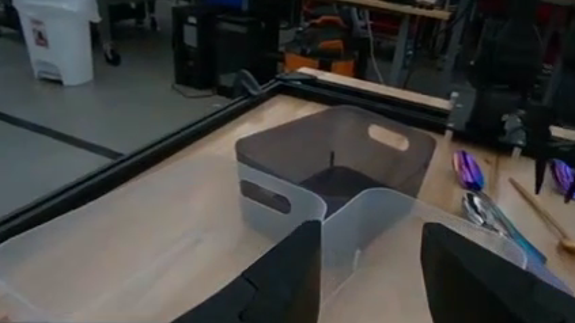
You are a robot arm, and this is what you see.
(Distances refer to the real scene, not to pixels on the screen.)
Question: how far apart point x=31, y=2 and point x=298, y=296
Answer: 3403 mm

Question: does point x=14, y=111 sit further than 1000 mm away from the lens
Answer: Yes

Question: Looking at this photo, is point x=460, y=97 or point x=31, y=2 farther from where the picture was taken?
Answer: Point x=31, y=2

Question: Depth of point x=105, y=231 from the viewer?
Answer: 423 mm

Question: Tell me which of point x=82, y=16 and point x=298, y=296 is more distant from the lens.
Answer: Point x=82, y=16

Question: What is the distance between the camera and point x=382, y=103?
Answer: 776 mm

